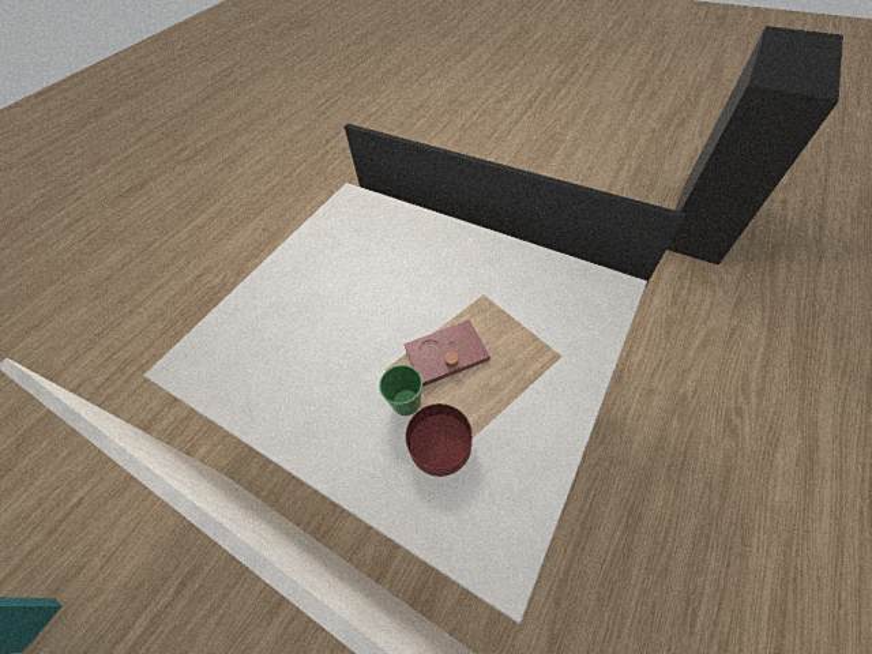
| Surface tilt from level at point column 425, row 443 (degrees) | 0 |
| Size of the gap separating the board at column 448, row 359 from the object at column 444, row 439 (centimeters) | 7.4 |
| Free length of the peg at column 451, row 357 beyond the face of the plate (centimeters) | 2.2 |
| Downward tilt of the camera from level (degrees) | 55 |
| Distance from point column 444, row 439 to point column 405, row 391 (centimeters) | 14.5 |
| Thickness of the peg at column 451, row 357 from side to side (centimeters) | 3.1 |
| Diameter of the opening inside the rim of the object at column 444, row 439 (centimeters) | 13.1 |
